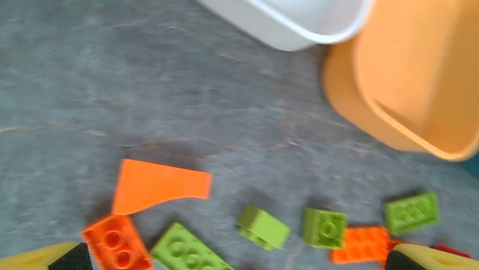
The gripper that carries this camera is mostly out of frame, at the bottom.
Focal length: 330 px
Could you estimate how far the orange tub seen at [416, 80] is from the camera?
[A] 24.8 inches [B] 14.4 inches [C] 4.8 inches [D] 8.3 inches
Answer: B
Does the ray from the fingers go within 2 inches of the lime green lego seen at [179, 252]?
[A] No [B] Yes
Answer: A
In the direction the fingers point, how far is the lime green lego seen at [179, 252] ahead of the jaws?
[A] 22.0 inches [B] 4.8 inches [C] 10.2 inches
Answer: B
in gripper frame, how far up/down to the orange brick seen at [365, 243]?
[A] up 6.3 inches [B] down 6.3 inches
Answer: B
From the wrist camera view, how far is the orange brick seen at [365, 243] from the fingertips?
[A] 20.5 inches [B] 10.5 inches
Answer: B
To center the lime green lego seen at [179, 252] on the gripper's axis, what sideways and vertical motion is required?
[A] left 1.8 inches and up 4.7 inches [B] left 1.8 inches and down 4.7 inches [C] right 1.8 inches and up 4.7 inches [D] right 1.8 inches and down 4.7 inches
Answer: B
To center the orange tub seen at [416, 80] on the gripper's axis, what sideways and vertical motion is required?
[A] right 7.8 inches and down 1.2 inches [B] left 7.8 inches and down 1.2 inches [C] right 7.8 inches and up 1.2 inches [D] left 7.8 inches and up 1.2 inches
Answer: A
